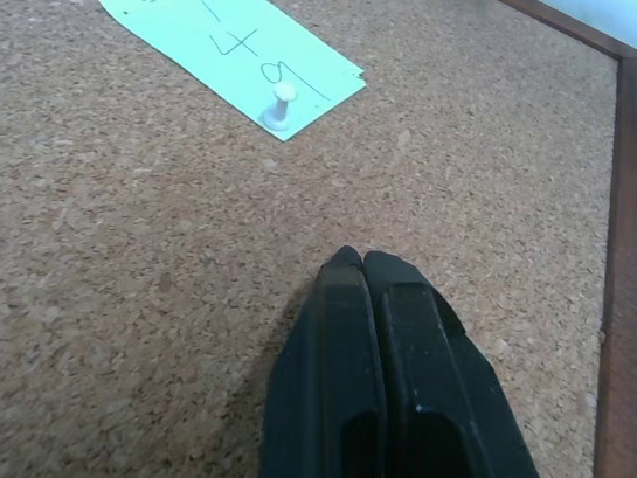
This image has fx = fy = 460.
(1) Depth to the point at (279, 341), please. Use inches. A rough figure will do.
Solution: 4 inches
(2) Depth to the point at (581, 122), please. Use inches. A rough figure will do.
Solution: 7 inches
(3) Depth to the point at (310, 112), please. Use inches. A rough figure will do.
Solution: 5 inches
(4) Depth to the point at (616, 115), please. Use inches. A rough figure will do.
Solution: 7 inches
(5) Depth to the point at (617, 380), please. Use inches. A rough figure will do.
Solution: 4 inches
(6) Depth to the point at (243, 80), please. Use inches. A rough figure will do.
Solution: 5 inches
